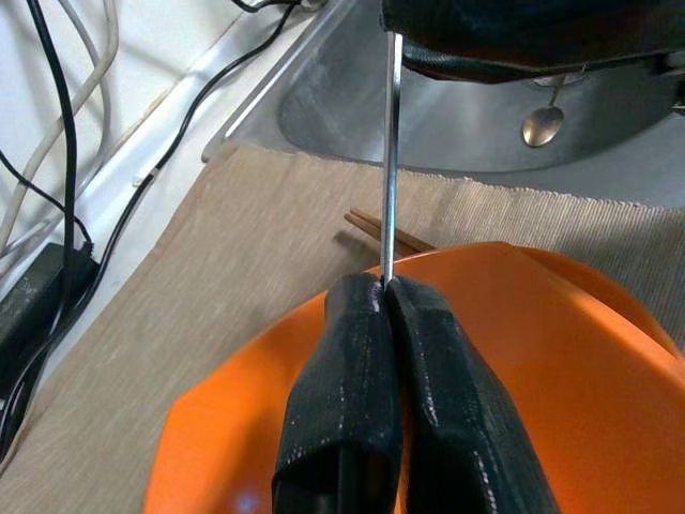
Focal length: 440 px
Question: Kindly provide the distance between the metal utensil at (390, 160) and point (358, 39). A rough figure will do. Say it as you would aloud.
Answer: Four hundred sixty-nine millimetres

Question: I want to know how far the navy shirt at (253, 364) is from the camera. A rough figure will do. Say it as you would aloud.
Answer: No navy shirt in view

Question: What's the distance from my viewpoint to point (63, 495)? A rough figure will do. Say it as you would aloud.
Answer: Two hundred sixty-six millimetres

